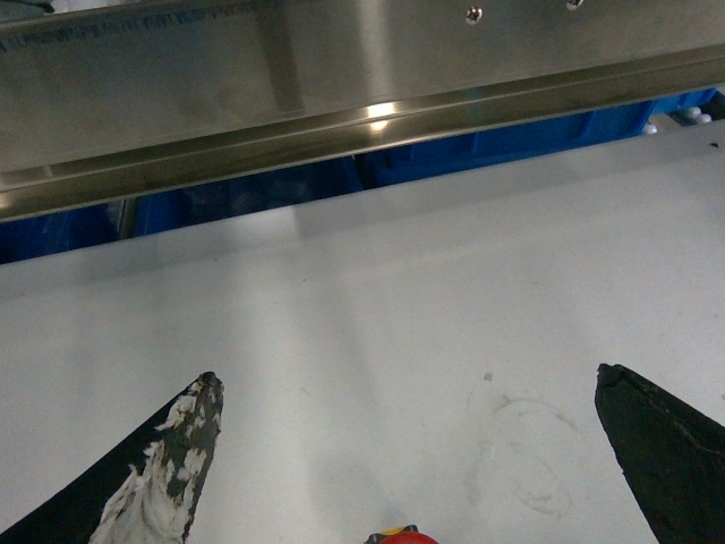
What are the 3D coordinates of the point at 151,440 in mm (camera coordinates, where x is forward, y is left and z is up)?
(74, 36, -26)

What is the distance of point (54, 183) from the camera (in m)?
0.256

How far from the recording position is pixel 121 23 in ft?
0.646

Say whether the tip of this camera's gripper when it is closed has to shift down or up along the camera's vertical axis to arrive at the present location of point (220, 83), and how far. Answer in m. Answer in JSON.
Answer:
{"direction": "up", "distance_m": 0.122}

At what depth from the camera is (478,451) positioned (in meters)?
0.267

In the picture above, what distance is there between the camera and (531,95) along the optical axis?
289 millimetres

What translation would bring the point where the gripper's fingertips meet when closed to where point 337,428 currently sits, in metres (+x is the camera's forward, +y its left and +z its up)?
(0.174, 0.030, -0.065)

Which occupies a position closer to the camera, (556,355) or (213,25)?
(213,25)

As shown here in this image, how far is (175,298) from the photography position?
12.65 inches

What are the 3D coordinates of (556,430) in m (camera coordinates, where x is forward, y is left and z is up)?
(0.274, -0.110, -0.089)

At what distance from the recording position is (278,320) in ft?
1.024

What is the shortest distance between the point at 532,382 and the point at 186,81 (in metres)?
0.260

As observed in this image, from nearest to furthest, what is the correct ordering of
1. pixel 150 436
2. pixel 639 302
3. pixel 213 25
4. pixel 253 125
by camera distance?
pixel 150 436 < pixel 213 25 < pixel 253 125 < pixel 639 302

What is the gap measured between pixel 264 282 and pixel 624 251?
0.267 m

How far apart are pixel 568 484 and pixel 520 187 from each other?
0.732 ft

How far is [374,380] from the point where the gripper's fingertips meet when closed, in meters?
0.194

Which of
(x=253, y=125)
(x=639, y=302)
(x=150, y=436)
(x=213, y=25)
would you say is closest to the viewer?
(x=150, y=436)

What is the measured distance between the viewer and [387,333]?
0.306m

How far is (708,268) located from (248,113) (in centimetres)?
33.5

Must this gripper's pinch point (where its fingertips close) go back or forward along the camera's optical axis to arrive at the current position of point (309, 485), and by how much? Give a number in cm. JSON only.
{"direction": "forward", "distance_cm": 15.8}

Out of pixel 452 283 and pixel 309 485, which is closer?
pixel 309 485

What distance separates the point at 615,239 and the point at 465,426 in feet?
0.622

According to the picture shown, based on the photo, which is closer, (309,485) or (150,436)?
(150,436)

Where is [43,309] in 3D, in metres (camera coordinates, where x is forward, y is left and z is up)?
(0.318, 0.229, -0.019)

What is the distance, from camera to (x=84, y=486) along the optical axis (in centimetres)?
6.5

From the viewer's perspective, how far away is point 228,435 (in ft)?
0.897

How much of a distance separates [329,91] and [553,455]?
0.243m
